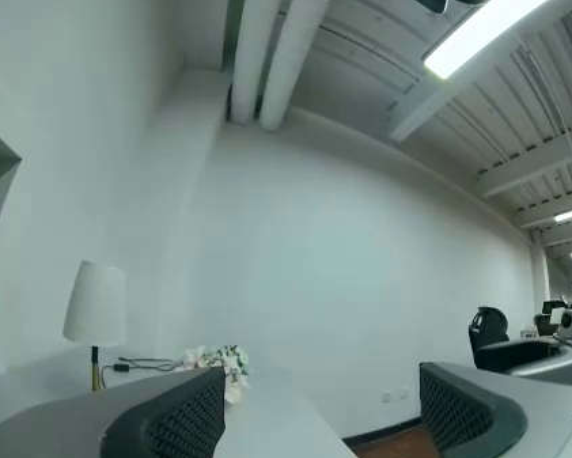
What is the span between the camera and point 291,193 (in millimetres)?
1393

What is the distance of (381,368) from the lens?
3.817 feet

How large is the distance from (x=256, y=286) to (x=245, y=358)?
2.050 feet

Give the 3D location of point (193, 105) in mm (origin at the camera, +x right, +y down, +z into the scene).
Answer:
(-592, -786, 1196)

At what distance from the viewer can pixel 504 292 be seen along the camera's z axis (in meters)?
1.73

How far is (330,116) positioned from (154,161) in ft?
4.28

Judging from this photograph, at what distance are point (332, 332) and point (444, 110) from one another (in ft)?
7.24

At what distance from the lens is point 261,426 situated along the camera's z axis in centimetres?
39.8

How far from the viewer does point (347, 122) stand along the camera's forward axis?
1.60 meters

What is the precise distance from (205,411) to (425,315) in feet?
6.17

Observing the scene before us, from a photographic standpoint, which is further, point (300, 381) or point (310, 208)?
point (310, 208)

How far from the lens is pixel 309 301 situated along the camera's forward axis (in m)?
1.21

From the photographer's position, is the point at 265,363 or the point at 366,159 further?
the point at 366,159

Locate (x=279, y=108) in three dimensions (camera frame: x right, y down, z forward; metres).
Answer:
(-0.062, -0.826, 1.333)

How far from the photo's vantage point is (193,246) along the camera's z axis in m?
1.17

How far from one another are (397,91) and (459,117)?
727mm

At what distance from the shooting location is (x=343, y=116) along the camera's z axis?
1609 millimetres

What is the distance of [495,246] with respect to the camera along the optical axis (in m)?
1.88

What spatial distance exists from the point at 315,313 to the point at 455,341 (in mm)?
1536

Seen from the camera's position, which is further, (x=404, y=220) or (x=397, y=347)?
(x=404, y=220)

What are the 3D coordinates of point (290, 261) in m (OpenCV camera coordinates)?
(0.023, 0.202, 1.259)
